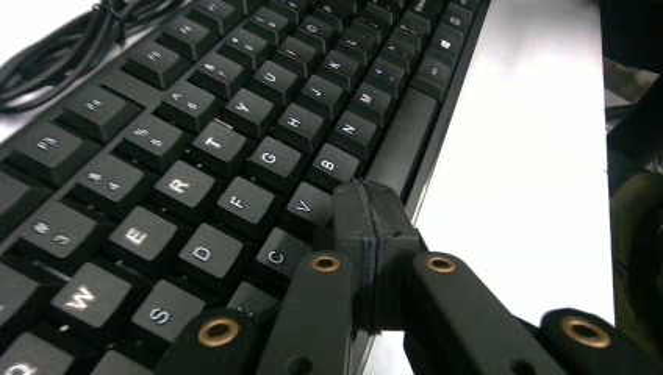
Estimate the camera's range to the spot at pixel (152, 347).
About 8.6cm.
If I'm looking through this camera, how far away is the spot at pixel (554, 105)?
It's roughly 19.6cm from the lens.
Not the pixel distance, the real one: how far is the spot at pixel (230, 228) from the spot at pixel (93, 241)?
3.7cm or so.
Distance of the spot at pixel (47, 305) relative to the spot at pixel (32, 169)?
I'd say 4.2cm.
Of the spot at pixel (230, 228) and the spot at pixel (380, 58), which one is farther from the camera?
The farther one is the spot at pixel (380, 58).
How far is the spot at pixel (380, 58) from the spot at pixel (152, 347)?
~14.0cm
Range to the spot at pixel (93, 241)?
Estimated at 9.4cm.
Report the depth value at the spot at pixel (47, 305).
The depth is 8.7cm.
